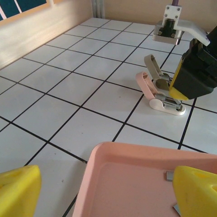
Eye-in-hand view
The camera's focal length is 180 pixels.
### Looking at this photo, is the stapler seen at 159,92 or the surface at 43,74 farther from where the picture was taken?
The surface at 43,74.

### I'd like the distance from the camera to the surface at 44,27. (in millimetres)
593 millimetres.

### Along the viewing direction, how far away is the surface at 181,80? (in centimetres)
28.1 centimetres.

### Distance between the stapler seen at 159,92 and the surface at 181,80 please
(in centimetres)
7.3 centimetres.

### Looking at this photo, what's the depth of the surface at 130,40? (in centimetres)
59.2 centimetres.

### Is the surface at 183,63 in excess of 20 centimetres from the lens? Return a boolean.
True

